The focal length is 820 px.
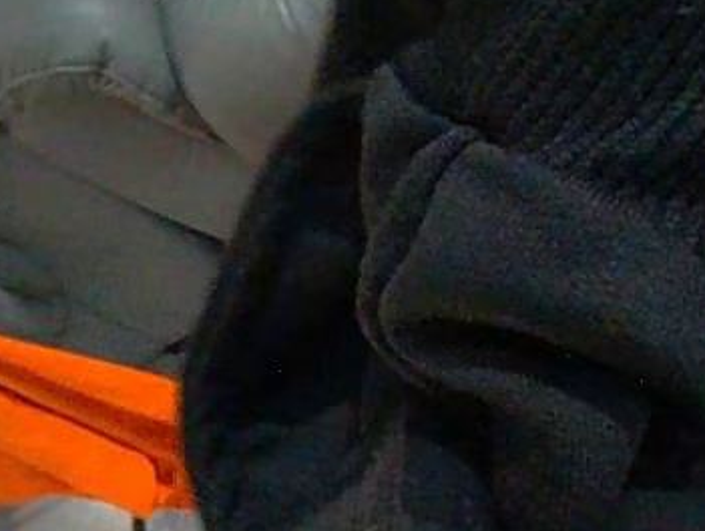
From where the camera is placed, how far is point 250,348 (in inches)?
4.21

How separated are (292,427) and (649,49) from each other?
0.227ft

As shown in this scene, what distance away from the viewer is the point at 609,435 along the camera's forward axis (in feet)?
0.21

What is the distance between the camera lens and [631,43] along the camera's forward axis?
0.06 meters

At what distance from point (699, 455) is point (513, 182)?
0.099 ft

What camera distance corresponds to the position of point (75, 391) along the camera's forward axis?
64.1cm

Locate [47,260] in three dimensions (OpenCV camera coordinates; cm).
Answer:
(-36.5, -0.4, 102.2)

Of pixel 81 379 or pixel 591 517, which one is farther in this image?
pixel 81 379

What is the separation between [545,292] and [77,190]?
0.95 metres

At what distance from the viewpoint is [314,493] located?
0.349 ft

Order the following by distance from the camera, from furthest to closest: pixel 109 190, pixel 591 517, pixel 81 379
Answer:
pixel 109 190 → pixel 81 379 → pixel 591 517

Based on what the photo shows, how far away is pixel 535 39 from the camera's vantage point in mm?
67

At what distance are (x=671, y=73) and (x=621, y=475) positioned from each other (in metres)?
0.03

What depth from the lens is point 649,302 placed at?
6.4 centimetres

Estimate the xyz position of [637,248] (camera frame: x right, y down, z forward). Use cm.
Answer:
(2.4, -0.1, 6.5)

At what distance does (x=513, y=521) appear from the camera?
0.216 feet

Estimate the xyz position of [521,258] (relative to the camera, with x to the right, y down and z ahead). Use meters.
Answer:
(0.014, 0.000, 0.066)

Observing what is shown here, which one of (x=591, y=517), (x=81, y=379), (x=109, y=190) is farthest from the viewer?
(x=109, y=190)

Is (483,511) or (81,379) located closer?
(483,511)

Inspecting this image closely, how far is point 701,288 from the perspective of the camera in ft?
0.21

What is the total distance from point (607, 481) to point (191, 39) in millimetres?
823

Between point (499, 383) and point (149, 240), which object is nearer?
point (499, 383)
